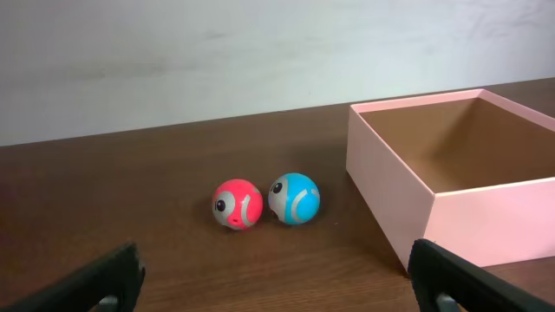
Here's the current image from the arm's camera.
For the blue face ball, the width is 57mm.
